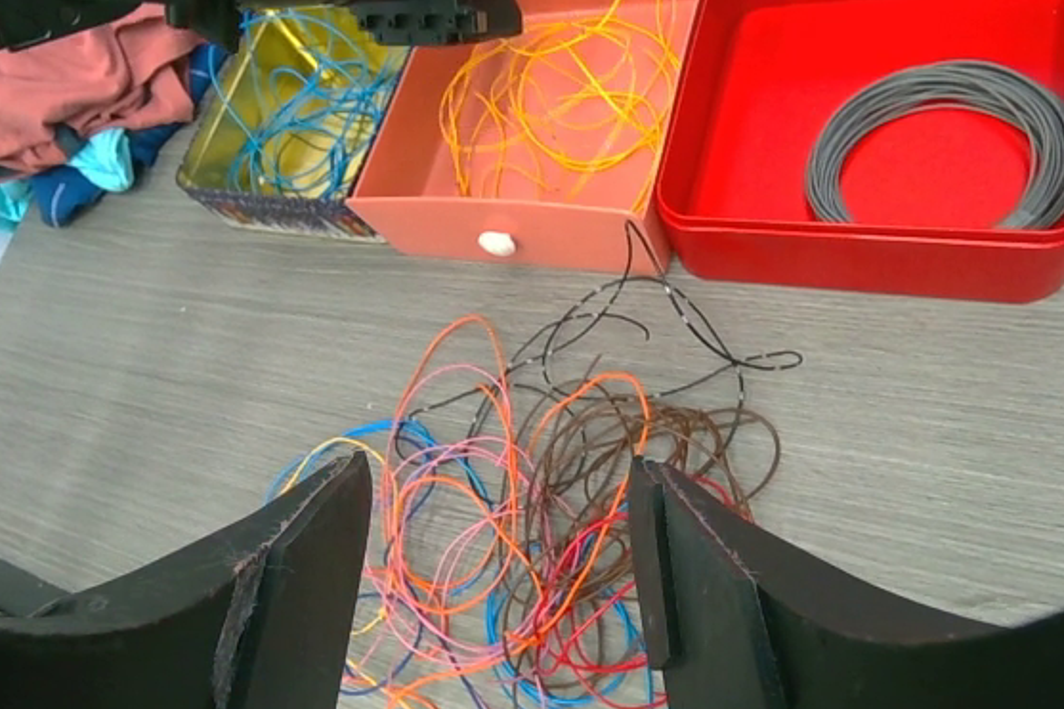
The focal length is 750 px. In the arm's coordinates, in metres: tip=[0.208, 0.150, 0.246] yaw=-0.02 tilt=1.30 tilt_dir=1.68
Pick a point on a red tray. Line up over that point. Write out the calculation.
Red tray: pixel (808, 16)
Where the gripper would land: (710, 607)
Gap right in the picture ≈ 0.088 m
Gap up in the picture ≈ 0.329 m
Picture right, in the arm's axes = (cos(yaw), sin(yaw)) = (cos(-0.02), sin(-0.02)) = (1.000, -0.020)
Picture up, in the arm's axes = (-sin(yaw), cos(yaw)) = (0.020, 1.000)
Move = gap right × picture right + gap up × picture up = 0.088 × (1.000, -0.020) + 0.329 × (0.020, 1.000) = (0.095, 0.327) m
Goal = tip + move = (0.208, 0.150) + (0.095, 0.327) = (0.303, 0.477) m
Distance to move = √(0.095² + 0.327²) = 0.341 m
Lined up already (within 0.02 m)? 0.341 ≥ 0.02, so no
